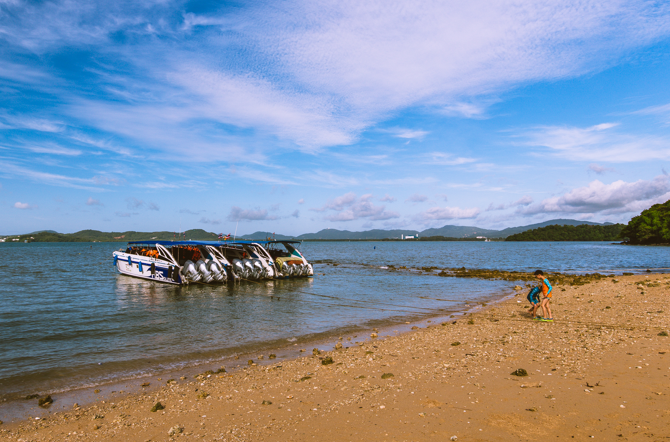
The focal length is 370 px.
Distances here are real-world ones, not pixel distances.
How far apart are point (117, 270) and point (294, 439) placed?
46723 millimetres

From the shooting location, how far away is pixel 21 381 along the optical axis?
30.0 ft

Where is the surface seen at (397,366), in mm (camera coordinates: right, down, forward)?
(1556, 3647, 9225)

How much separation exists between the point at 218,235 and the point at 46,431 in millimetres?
26145

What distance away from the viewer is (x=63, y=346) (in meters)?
12.3

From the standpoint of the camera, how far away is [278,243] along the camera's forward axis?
36.4m

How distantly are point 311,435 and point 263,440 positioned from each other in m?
0.73

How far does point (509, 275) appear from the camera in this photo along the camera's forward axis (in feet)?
116

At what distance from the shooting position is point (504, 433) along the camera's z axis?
544 cm

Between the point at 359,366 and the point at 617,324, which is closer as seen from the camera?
the point at 359,366

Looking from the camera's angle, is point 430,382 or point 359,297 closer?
point 430,382

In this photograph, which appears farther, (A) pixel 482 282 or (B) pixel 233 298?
(A) pixel 482 282

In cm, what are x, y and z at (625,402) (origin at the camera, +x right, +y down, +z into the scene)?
(487, 305, 621)

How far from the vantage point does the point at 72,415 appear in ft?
23.3

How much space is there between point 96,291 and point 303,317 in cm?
1772

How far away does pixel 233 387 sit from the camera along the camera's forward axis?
8.20 metres

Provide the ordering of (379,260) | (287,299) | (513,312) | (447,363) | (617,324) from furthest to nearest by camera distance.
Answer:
(379,260) > (287,299) > (513,312) > (617,324) > (447,363)

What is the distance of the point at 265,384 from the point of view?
27.5 feet

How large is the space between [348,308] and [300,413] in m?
13.4

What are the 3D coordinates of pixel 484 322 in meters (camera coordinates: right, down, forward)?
(5.92, 4.05, 14.63)

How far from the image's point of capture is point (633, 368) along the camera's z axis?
790 centimetres

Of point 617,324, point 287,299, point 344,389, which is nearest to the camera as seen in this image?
point 344,389

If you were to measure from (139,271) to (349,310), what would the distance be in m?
22.7
